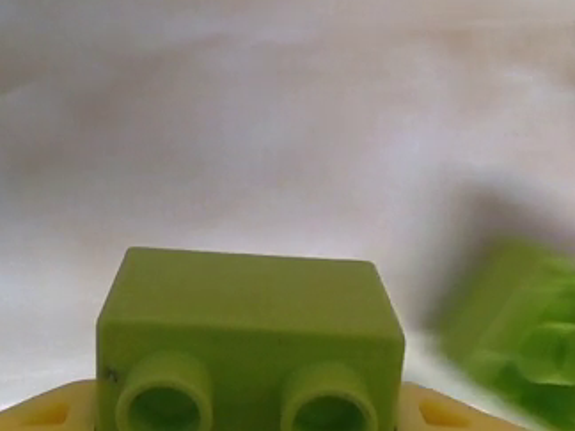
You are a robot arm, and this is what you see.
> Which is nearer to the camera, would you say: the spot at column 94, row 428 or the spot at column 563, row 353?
the spot at column 94, row 428
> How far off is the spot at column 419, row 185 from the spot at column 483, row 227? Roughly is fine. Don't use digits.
two centimetres
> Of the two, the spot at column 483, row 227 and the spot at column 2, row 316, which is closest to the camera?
the spot at column 2, row 316
